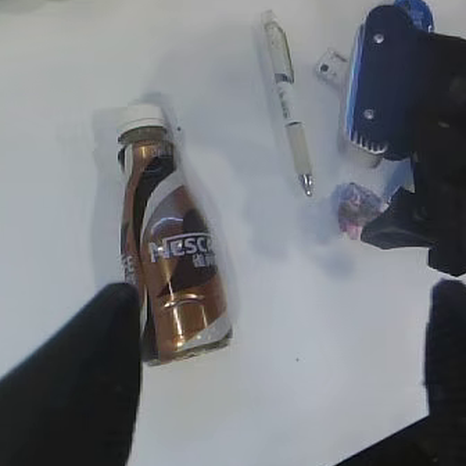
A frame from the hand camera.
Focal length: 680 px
Input: Confirm or deny: the bottle @ x=168, y=255 is wider than 10 cm.
Output: No.
Input: How long is the bottle @ x=168, y=255 physically, in cm? Digits only.
Output: 16.6
